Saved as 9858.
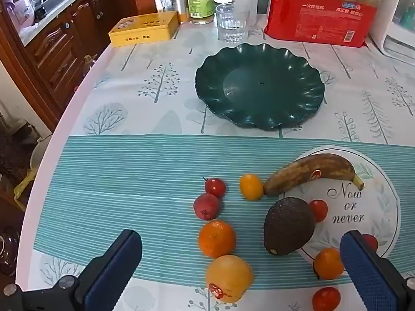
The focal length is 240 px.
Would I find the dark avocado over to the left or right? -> right
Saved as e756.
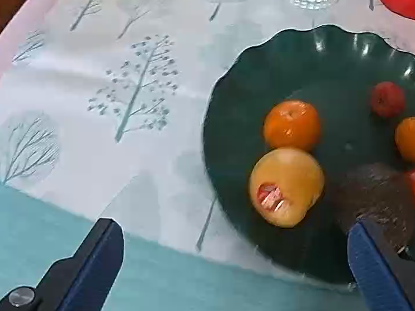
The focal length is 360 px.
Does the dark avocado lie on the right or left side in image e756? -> right
